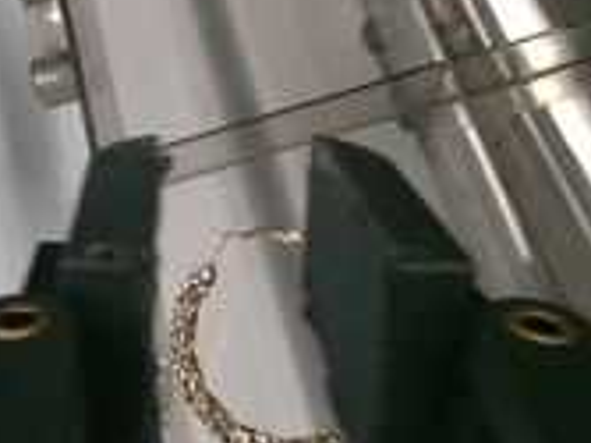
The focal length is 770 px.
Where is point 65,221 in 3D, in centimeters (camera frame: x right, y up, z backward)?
(-6.9, 0.0, -22.6)

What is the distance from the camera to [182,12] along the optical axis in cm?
25.0

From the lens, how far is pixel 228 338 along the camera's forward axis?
216mm

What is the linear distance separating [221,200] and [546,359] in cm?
16.5

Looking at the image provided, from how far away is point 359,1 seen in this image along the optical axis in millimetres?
252

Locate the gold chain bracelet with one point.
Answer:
(196, 384)

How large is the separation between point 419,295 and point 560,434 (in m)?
0.019

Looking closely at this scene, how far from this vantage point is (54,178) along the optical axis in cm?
23.0

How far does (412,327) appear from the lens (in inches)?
3.11

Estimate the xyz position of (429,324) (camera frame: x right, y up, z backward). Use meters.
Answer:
(0.012, -0.010, -0.079)

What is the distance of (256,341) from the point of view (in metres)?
0.216

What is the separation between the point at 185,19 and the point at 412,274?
0.634ft

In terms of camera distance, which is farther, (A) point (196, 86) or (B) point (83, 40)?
(A) point (196, 86)

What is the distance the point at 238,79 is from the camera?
24.2 centimetres

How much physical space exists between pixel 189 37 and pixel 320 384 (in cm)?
11.6

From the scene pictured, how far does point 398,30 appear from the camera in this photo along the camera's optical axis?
0.712 ft
